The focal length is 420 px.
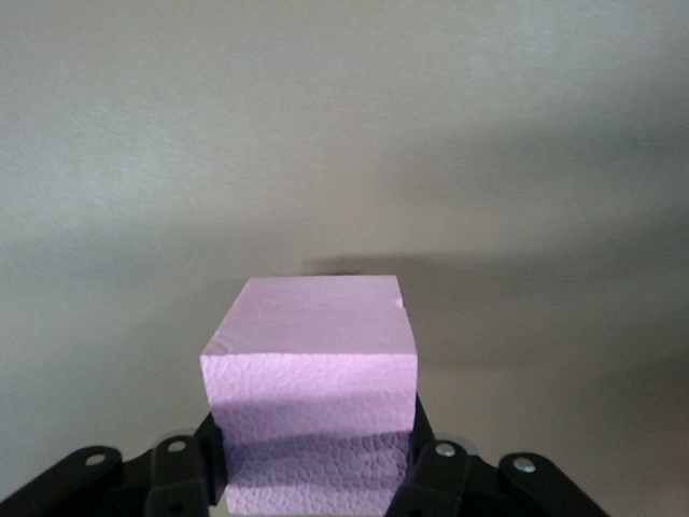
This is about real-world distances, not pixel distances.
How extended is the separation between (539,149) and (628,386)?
0.446ft

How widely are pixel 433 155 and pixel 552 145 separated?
0.055m

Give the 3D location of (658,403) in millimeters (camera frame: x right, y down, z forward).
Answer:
(167, 76, 223)

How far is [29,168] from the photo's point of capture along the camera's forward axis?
0.204m

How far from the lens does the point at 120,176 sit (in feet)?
0.667

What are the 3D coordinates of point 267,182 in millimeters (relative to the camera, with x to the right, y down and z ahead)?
(-39, -39, 202)

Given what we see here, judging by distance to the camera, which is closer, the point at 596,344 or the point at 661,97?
the point at 661,97

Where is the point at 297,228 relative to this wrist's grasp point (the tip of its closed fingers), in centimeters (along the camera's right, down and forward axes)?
(-1.4, -7.9, 4.2)

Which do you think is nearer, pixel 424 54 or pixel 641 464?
pixel 424 54

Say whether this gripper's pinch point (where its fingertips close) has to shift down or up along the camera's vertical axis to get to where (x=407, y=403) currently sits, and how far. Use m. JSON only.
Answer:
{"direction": "up", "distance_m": 0.022}

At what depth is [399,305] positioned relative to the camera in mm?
144

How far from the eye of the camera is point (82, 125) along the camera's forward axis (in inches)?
7.80

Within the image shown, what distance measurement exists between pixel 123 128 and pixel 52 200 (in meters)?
0.054

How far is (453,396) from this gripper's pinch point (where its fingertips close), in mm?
92

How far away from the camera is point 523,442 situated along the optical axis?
231mm

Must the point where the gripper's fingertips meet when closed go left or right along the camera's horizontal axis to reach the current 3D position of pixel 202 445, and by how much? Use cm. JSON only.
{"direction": "left", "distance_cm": 3.1}

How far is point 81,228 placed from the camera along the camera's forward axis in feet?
0.692

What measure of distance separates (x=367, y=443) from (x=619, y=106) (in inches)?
7.19

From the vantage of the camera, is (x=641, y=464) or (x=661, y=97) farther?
(x=641, y=464)

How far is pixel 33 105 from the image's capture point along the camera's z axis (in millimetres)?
197

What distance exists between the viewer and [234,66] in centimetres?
18.9

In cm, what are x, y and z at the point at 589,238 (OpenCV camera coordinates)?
(11.8, -1.2, 20.2)

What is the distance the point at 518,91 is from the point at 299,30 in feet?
0.334

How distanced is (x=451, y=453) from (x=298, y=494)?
0.167ft

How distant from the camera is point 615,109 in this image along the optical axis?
188 millimetres
